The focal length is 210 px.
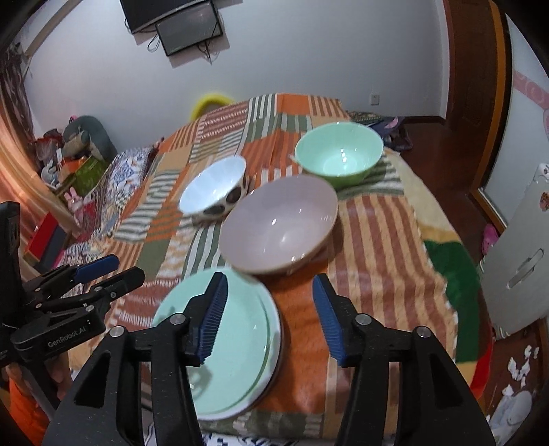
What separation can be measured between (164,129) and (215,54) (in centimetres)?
67.8

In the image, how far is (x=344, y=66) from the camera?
1.12m

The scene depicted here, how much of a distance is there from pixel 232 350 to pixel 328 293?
6.33 inches

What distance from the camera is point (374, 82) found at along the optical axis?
1.21m

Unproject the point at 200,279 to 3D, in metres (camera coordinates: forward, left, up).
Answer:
(0.271, 0.091, -0.069)

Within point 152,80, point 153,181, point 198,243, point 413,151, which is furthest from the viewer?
point 413,151

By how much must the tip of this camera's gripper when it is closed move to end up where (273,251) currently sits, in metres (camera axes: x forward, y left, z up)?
(0.137, -0.005, 0.007)

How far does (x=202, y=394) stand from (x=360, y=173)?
0.34 metres

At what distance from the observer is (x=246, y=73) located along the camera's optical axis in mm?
1137

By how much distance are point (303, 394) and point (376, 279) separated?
131 millimetres

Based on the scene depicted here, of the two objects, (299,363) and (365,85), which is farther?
(365,85)

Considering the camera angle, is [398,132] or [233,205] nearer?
[233,205]

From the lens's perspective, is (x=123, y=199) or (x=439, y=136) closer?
(x=123, y=199)

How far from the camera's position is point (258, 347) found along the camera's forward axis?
185mm

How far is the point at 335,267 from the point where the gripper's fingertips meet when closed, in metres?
0.12

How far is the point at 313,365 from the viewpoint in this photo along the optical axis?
6.48 inches

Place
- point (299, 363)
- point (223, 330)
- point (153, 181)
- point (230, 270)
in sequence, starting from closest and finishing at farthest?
point (299, 363), point (223, 330), point (230, 270), point (153, 181)

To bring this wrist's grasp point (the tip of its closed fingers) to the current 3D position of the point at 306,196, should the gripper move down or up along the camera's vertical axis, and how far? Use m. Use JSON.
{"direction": "up", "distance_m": 0.078}

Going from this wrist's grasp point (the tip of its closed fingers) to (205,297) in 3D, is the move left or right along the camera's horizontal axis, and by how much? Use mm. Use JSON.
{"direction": "left", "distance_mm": 30}

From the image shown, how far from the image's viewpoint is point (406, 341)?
0.06 metres

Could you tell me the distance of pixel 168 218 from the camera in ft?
1.47

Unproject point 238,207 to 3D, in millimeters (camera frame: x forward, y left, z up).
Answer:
(307, 43, 30)

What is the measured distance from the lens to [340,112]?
23.06 inches

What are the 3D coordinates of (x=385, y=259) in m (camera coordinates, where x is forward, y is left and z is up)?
(0.210, -0.130, -0.034)

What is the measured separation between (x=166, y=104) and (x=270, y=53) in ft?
2.65

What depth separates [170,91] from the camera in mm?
1138

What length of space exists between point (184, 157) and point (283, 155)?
402 mm
